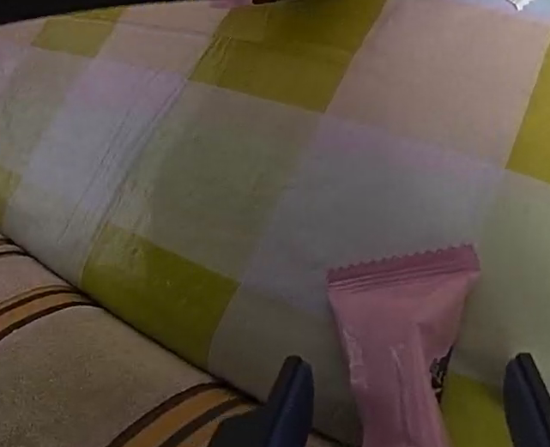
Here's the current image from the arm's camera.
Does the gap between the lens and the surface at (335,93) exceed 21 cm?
no
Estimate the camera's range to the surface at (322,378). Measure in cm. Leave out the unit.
13.2
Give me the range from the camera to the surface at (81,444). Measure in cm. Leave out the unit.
11.6
